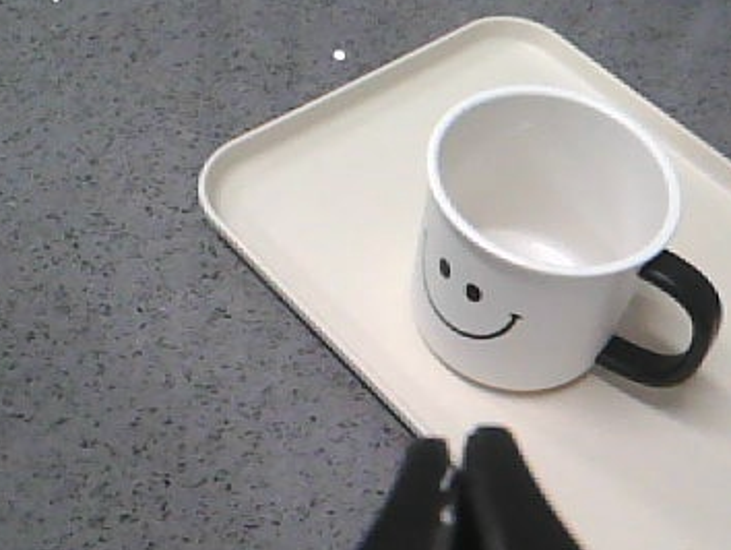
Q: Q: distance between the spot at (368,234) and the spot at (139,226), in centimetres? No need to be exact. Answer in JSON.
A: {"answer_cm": 10}
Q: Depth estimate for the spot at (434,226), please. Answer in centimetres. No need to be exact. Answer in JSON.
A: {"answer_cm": 36}
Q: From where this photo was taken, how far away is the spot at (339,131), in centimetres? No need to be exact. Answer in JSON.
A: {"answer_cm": 48}
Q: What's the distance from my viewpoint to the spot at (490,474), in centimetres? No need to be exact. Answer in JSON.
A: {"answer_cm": 10}
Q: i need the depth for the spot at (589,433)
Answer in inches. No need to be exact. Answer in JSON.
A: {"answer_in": 15}
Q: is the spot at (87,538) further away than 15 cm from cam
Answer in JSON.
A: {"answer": true}
